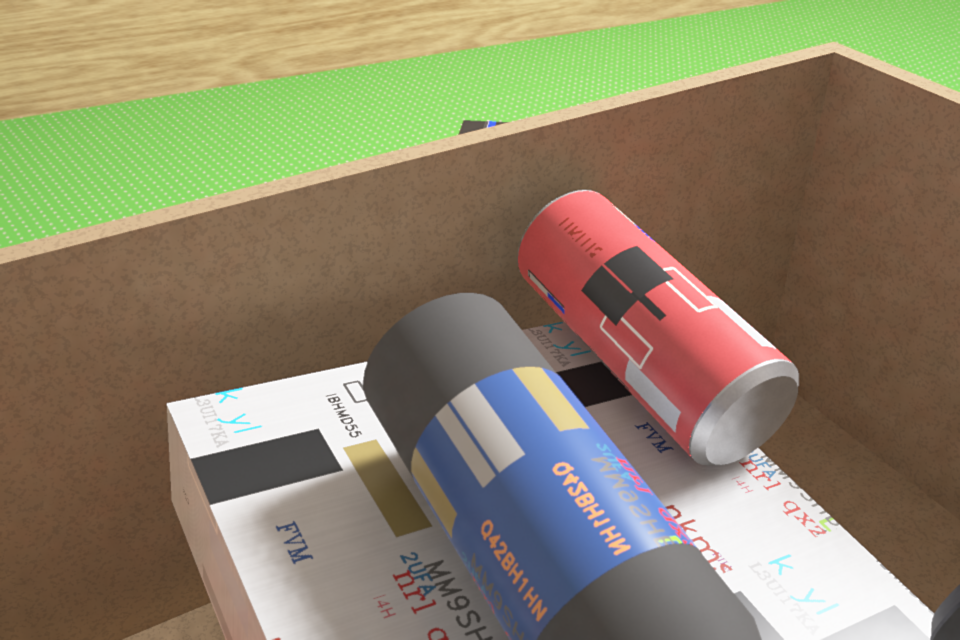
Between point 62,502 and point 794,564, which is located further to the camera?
point 62,502

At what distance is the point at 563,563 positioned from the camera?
0.260 m

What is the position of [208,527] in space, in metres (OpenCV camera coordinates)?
(-0.096, 0.073, 0.341)

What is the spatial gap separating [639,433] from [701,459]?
0.032 meters

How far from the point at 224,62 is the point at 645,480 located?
334.6 centimetres

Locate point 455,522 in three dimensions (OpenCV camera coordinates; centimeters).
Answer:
(-0.7, 6.1, 29.1)

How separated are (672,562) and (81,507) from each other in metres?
0.279

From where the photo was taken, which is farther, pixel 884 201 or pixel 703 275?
pixel 703 275

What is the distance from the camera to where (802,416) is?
603 millimetres

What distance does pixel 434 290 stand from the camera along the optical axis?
0.459m

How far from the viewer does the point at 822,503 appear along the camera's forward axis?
1.784ft

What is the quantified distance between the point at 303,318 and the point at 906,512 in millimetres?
351

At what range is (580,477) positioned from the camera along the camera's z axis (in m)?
0.276

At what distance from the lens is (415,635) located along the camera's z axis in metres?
0.300

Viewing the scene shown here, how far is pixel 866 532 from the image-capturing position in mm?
526

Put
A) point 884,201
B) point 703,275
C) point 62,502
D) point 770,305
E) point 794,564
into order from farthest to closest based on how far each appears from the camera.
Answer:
point 770,305 → point 703,275 → point 884,201 → point 62,502 → point 794,564

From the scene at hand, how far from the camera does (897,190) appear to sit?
0.504 m

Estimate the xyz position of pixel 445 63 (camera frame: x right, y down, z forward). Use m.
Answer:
(-0.130, -0.965, 3.634)

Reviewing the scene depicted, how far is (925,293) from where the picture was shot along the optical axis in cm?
50.8

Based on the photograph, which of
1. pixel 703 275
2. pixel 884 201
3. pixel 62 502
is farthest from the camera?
pixel 703 275

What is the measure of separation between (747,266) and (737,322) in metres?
0.205

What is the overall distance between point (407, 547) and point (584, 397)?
0.384ft

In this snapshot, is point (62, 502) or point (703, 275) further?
point (703, 275)
